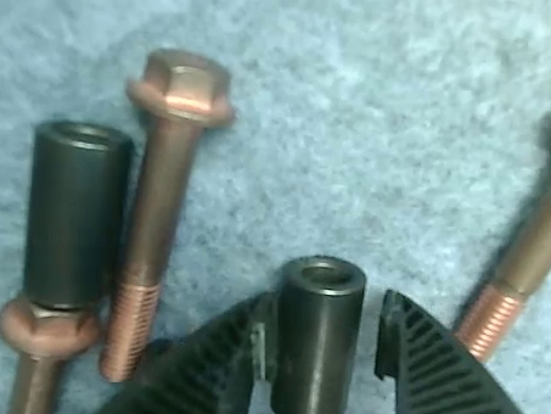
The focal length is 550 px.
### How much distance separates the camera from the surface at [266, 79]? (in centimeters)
Its depth is about 11.1 cm.

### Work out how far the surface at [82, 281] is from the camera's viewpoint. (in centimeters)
Looks like 11.2 cm.

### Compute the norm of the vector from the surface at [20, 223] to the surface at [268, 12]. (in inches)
It's about 2.7 in.

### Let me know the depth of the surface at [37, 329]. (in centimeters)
11.4 cm or so.

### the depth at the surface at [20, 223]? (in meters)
That's 0.124 m.

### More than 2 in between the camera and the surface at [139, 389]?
Yes

